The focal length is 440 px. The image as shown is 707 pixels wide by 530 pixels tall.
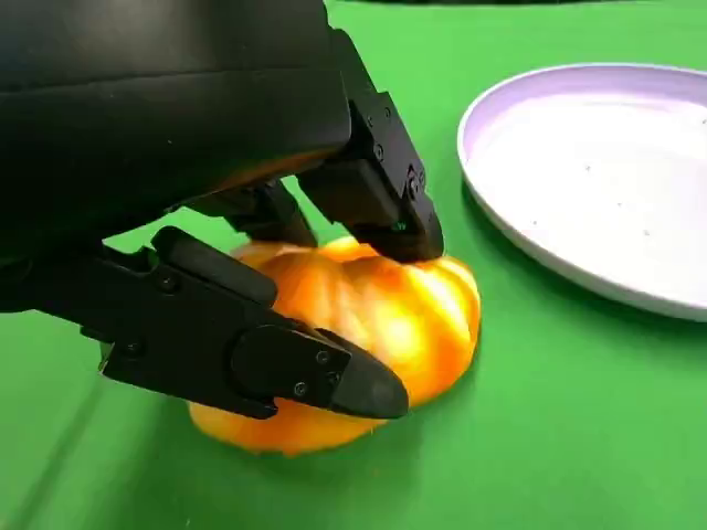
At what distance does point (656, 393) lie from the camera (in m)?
0.14

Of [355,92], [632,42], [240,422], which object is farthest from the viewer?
[632,42]

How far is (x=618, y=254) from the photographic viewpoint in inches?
7.29

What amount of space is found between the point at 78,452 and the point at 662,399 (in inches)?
7.72

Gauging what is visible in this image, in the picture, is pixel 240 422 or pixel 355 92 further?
pixel 240 422

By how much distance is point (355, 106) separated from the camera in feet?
0.35

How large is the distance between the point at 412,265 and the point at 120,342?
9.4cm

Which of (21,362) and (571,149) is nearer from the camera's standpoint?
(21,362)

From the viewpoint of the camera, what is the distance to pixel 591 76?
0.872 feet

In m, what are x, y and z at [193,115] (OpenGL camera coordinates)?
(-0.024, 0.022, -0.063)

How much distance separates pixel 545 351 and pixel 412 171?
0.273ft

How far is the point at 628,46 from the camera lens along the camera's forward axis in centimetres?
32.9

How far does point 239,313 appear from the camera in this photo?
88 mm

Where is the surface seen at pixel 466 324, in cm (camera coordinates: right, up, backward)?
(3.5, -1.9, -14.1)

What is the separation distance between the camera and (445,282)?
14.5 centimetres

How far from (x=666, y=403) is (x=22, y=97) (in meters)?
0.18

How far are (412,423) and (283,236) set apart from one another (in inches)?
3.05

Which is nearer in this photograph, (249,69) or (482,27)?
(249,69)

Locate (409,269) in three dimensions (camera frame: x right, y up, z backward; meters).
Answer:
(0.016, -0.001, -0.145)

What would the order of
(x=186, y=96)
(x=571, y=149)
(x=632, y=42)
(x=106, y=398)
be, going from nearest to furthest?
(x=186, y=96), (x=106, y=398), (x=571, y=149), (x=632, y=42)

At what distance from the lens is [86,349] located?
0.568 ft

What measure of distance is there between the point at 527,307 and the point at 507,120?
0.431ft

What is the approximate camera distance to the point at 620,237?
192 mm
